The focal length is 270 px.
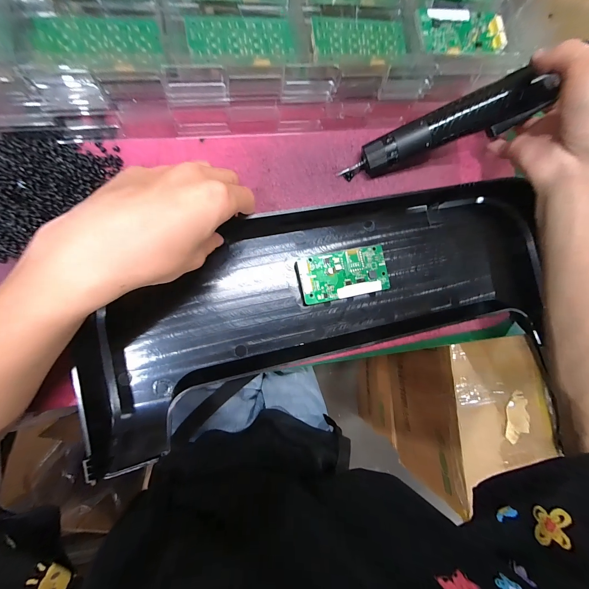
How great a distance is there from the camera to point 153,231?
0.501 feet

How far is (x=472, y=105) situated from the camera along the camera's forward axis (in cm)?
25.7

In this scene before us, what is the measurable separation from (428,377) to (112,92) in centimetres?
73.1

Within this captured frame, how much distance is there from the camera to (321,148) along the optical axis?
11.84 inches

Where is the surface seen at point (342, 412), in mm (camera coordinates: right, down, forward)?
(187, 464, 1074)

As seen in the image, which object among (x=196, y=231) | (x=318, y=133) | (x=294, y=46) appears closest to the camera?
(x=196, y=231)

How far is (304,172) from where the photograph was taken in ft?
0.973

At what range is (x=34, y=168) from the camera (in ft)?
0.776

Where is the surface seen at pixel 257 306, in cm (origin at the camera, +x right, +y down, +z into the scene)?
(-3.7, 1.2, 27.3)

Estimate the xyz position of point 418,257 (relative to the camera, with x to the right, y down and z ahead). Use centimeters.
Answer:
(13.7, -4.1, 30.6)

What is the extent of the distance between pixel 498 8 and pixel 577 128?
0.211 m

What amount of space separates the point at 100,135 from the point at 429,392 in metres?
0.750

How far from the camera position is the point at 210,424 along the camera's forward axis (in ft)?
1.320

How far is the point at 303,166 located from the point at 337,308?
0.158m

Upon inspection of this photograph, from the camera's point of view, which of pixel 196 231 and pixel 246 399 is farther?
pixel 246 399

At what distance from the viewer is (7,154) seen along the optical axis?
235 millimetres

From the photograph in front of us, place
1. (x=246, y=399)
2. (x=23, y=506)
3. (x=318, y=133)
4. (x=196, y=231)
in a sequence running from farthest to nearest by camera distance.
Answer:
(x=23, y=506) > (x=246, y=399) > (x=318, y=133) > (x=196, y=231)

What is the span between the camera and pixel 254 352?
0.882 ft

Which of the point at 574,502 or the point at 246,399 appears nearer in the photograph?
the point at 574,502

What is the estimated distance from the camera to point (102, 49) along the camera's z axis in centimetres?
22.6

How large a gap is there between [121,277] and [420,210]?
0.301 meters

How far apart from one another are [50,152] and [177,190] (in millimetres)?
186

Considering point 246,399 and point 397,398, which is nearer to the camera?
point 246,399
